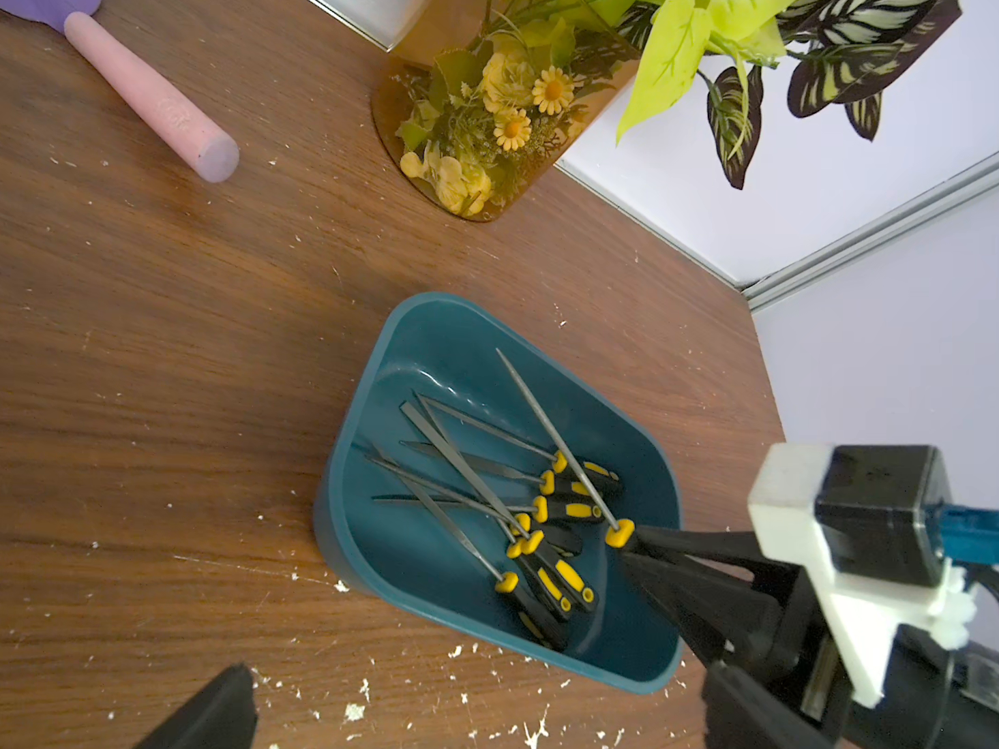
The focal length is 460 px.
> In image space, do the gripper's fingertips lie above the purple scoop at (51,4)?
no
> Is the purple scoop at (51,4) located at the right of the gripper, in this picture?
no
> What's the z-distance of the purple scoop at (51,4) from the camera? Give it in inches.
9.7
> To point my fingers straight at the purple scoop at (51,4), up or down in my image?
up
